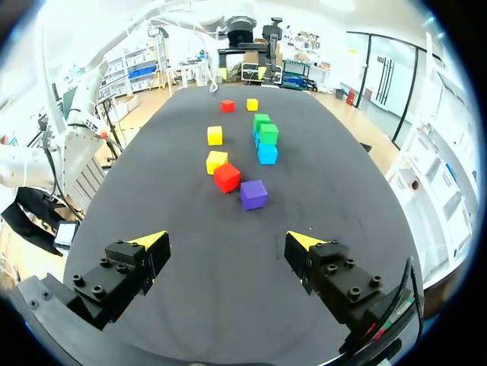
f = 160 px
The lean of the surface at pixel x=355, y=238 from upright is 90 deg.
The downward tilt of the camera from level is 48 deg.
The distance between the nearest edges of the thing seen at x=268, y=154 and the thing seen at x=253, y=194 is 7.2 centimetres.
